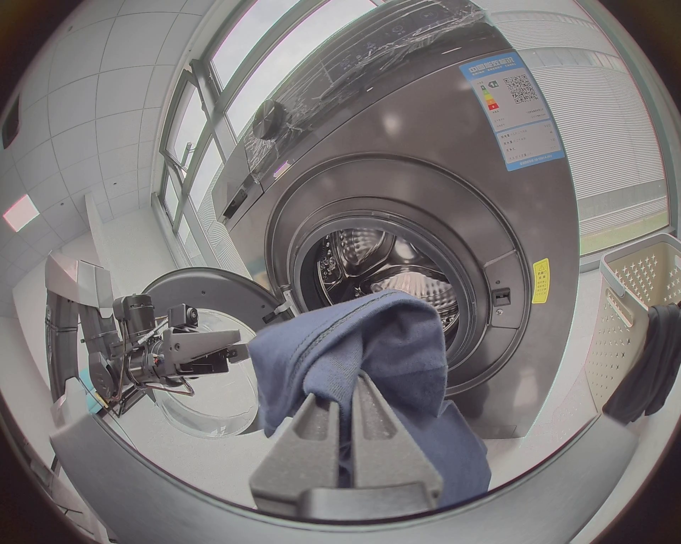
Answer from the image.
### Distance of the surface at column 500, row 345 from camera < 9 centimeters? Write 1 for yes and 0 for no.
0

### Distance of the surface at column 392, row 210 from camera < 8.2 centimeters? Write 1 for yes and 0 for no.
0

### Distance of the surface at column 201, row 149 from camera < 300 centimeters? Write 1 for yes and 0 for no.
1

### Distance of the surface at column 473, row 336 from camera < 10 centimeters? Write 1 for yes and 0 for no.
0

### Distance of the surface at column 445, row 117 from camera < 7 centimeters? Write 1 for yes and 0 for no.
0

### how far apart the surface at column 392, row 210 and the surface at column 201, row 149
(Unit: cm) Number only.
235.8

### Estimate how far from the lens the surface at column 460, row 148 is. (Unit: cm) Number only.
13.2

### what's the real distance the surface at column 500, row 345 to the surface at column 445, row 117
(Unit: cm) Number only.
28.3

